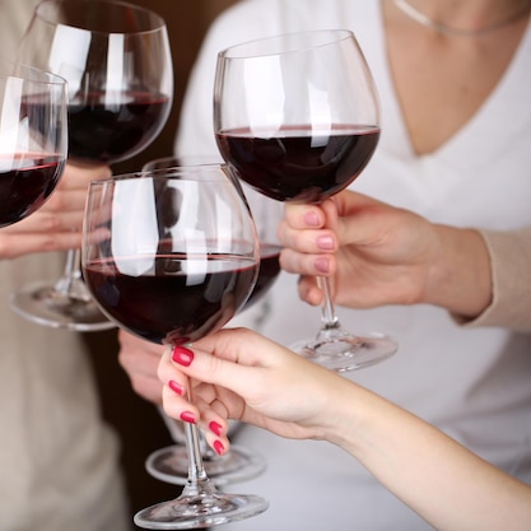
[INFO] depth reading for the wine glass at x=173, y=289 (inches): 32
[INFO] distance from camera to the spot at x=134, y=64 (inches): 41
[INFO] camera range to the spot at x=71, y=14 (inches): 43
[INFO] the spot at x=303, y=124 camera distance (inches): 37
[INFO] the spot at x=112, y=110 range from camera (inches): 41
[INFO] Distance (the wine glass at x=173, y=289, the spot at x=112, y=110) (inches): 10
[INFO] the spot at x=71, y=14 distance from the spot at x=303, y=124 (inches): 9
